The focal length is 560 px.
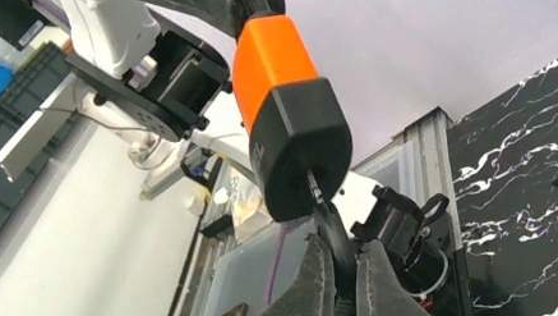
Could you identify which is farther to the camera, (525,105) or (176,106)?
(525,105)

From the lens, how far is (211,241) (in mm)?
1207

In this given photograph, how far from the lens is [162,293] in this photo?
2.851 meters

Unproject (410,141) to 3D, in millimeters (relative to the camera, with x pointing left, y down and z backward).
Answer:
(-214, -27, -880)

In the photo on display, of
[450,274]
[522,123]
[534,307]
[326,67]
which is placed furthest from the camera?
[326,67]

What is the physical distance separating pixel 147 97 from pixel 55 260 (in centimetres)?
220.8

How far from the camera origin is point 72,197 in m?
2.762

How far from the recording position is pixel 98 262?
2.669m

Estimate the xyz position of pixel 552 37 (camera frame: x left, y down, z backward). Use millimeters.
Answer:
(-386, -171, -743)

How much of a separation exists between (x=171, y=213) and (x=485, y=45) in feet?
8.567

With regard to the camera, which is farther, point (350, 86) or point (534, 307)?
point (350, 86)

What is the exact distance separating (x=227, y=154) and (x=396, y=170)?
0.373 meters

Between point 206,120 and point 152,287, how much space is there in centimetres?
244.2

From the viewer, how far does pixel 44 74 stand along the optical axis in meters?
3.003

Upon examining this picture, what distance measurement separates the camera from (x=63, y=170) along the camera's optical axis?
279.6cm

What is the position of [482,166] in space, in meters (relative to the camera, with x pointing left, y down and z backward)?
(-0.271, 0.012, -0.709)

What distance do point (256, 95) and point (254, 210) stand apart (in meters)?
0.907

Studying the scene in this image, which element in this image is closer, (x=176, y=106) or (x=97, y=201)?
(x=176, y=106)

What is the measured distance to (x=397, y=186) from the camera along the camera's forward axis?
832 millimetres

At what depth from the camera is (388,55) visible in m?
0.820

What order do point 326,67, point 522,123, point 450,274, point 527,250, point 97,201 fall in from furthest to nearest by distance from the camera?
point 97,201 > point 326,67 > point 522,123 > point 450,274 > point 527,250

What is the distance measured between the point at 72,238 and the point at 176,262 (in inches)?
22.96

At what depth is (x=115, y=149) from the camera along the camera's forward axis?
3.121 metres
